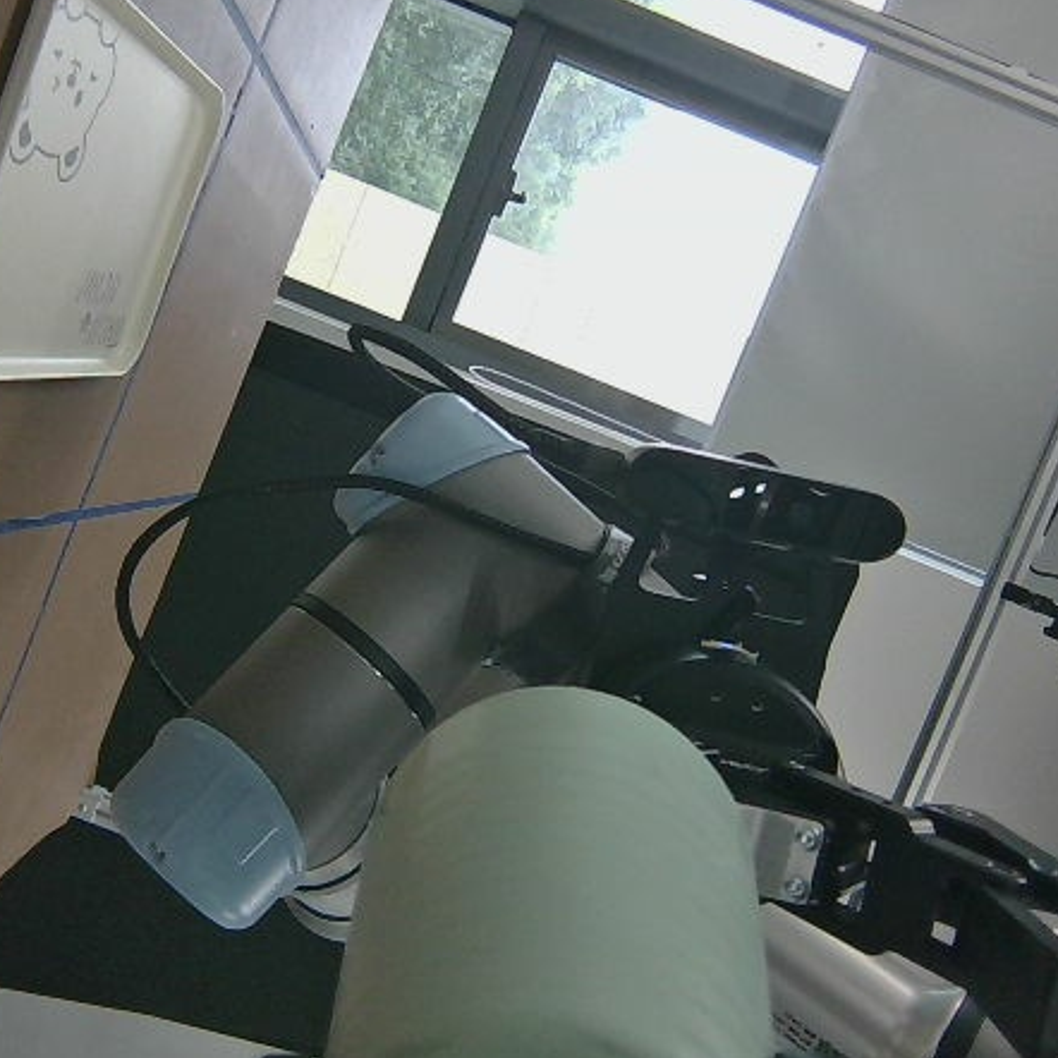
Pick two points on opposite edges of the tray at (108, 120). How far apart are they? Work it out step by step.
Physical size ≈ 22.2 cm
Edge pixels: (21, 375), (144, 18)
Apparent size = √((144 − 21)² + (375 − 18)²) = 378 px
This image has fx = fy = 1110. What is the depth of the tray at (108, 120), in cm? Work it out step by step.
Depth = focal length × physical size / apparent size = 1110 × 22.2 / 378 = 65.2 cm
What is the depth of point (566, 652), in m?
0.421
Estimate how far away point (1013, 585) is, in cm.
127.3
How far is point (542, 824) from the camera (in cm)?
15.9
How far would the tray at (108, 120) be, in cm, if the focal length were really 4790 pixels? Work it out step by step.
Depth = focal length × physical size / apparent size = 4790 × 22.2 / 378 = 281.3 cm
